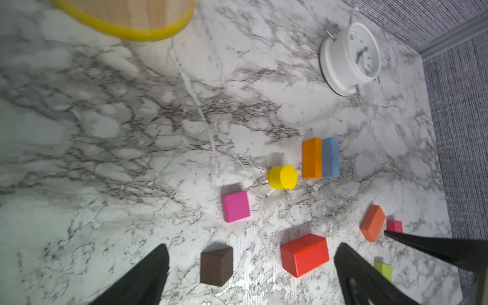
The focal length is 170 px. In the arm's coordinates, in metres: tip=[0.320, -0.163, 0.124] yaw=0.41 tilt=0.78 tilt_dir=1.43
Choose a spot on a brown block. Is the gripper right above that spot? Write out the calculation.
Brown block: pixel (217, 259)
Going straight down, the gripper lands at: (202, 220)
Error right in the image ~ 0.014 m
Error up in the image ~ -0.036 m
Image right, in the arm's axes = (cos(yaw), sin(yaw)) = (cos(0.41), sin(0.41)) = (0.917, 0.399)
Image up, in the arm's axes = (-sin(yaw), cos(yaw)) = (-0.399, 0.917)
Move = error right * image right + error up * image up = 0.014 * (0.917, 0.399) + (-0.036) * (-0.399, 0.917) = (0.027, -0.027) m
New position = tip + move = (0.320, -0.163) + (0.027, -0.027) = (0.347, -0.190) m
Length of the move = sqrt(0.027**2 + (-0.027)**2) = 0.038 m
Lined up (within 0.02 m)? 0.038 >= 0.02, so no
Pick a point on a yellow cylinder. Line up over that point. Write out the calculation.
Yellow cylinder: pixel (282, 175)
Going straight down, the gripper lands at: (202, 220)
Error right in the image ~ 0.092 m
Error up in the image ~ 0.051 m
Image right, in the arm's axes = (cos(yaw), sin(yaw)) = (cos(0.41), sin(0.41)) = (0.917, 0.399)
Image up, in the arm's axes = (-sin(yaw), cos(yaw)) = (-0.399, 0.917)
Move = error right * image right + error up * image up = 0.092 * (0.917, 0.399) + 0.051 * (-0.399, 0.917) = (0.064, 0.083) m
New position = tip + move = (0.320, -0.163) + (0.064, 0.083) = (0.384, -0.080) m
Length of the move = sqrt(0.064**2 + 0.083**2) = 0.105 m
Lined up to begin with (within 0.02 m)? 0.105 >= 0.02, so no
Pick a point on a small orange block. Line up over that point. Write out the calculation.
Small orange block: pixel (371, 225)
Going straight down, the gripper lands at: (202, 220)
Error right in the image ~ 0.301 m
Error up in the image ~ -0.028 m
Image right, in the arm's axes = (cos(yaw), sin(yaw)) = (cos(0.41), sin(0.41)) = (0.917, 0.399)
Image up, in the arm's axes = (-sin(yaw), cos(yaw)) = (-0.399, 0.917)
Move = error right * image right + error up * image up = 0.301 * (0.917, 0.399) + (-0.028) * (-0.399, 0.917) = (0.287, 0.094) m
New position = tip + move = (0.320, -0.163) + (0.287, 0.094) = (0.607, -0.069) m
Length of the move = sqrt(0.287**2 + 0.094**2) = 0.302 m
Lined up to begin with (within 0.02 m)? 0.302 >= 0.02, so no
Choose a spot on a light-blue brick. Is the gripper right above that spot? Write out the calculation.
Light-blue brick: pixel (331, 142)
Going straight down, the gripper lands at: (202, 220)
Error right in the image ~ 0.193 m
Error up in the image ~ 0.103 m
Image right, in the arm's axes = (cos(yaw), sin(yaw)) = (cos(0.41), sin(0.41)) = (0.917, 0.399)
Image up, in the arm's axes = (-sin(yaw), cos(yaw)) = (-0.399, 0.917)
Move = error right * image right + error up * image up = 0.193 * (0.917, 0.399) + 0.103 * (-0.399, 0.917) = (0.136, 0.171) m
New position = tip + move = (0.320, -0.163) + (0.136, 0.171) = (0.456, 0.008) m
Length of the move = sqrt(0.136**2 + 0.171**2) = 0.218 m
Lined up (within 0.02 m)? 0.218 >= 0.02, so no
